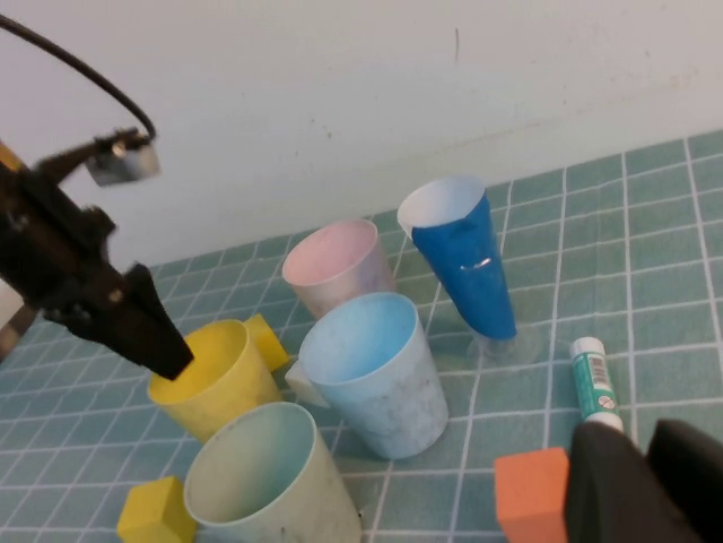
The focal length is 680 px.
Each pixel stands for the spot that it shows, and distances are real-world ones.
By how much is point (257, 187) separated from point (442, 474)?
38.7 centimetres

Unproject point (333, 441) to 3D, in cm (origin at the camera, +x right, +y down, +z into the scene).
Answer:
(-1.2, 10.4, 44.0)

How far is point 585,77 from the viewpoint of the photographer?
527 millimetres

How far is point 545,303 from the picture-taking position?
1.504 feet

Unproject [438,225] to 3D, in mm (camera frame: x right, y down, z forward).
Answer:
(46, -29, 362)

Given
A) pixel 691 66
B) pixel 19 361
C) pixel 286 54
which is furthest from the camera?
pixel 19 361

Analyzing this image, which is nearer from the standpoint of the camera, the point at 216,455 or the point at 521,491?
the point at 521,491

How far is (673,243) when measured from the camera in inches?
17.85

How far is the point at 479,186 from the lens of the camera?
14.70 inches

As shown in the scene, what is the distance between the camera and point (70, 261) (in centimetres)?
34.9

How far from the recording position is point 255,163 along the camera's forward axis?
66.4 centimetres

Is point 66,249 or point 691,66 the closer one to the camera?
point 66,249

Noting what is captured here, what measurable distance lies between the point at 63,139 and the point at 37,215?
418 mm

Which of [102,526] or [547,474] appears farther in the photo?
[102,526]

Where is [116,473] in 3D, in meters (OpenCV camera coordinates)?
(-0.178, 0.145, 0.518)

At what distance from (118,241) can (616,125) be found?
54.1 centimetres

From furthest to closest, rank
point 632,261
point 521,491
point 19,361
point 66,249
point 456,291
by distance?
point 19,361, point 632,261, point 456,291, point 66,249, point 521,491

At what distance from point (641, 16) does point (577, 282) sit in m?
0.199

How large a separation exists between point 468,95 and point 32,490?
1.558ft

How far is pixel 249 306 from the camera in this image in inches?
24.66

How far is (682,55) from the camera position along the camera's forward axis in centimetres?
49.9

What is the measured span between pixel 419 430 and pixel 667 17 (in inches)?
13.46

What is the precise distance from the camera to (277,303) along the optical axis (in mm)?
609
